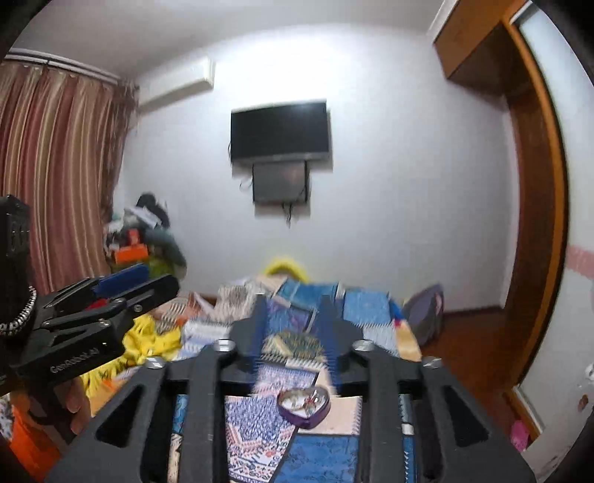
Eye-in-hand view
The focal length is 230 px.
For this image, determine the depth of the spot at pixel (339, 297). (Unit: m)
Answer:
0.98
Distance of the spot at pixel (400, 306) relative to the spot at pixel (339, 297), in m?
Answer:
0.95
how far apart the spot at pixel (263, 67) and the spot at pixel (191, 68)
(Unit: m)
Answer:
0.66
